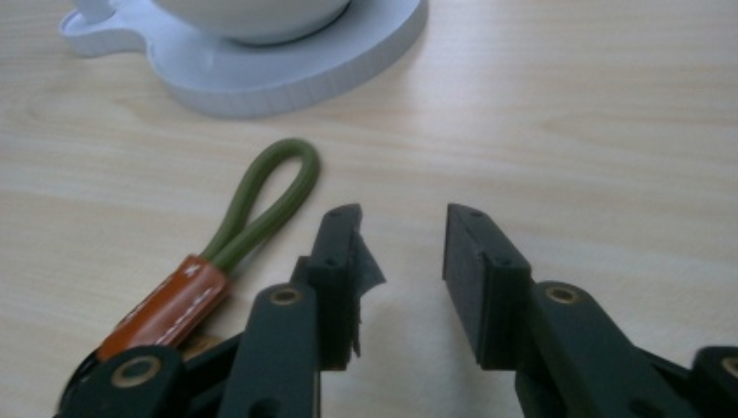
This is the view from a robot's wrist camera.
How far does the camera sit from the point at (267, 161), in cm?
16.4 centimeters
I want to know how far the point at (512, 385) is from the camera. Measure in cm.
10.4 centimeters
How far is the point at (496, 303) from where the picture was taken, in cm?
7.2 centimeters
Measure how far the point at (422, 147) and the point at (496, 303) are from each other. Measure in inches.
3.8 inches
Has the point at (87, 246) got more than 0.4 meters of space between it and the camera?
Nope
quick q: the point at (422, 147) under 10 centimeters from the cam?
Nope
